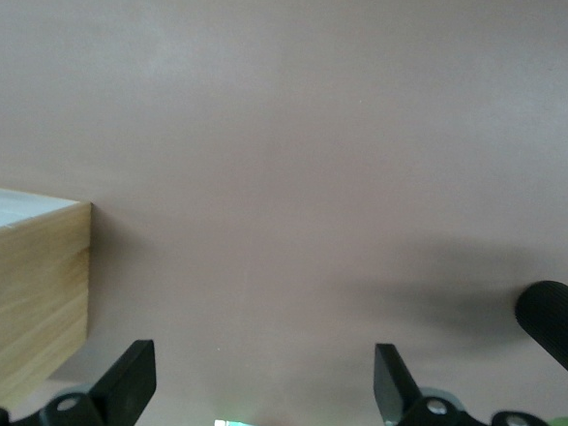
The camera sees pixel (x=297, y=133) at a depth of 554 millimetres.
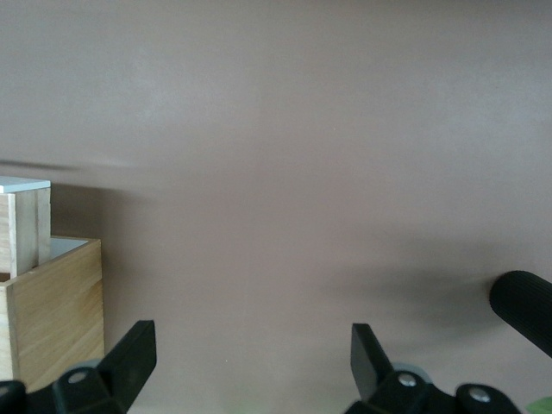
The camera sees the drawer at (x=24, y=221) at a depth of 423 millimetres.
